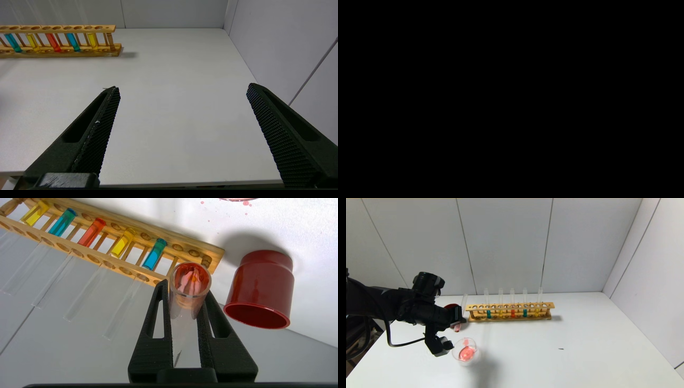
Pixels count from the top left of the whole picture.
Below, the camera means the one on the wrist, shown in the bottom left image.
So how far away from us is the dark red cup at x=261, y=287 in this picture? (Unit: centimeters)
20.7
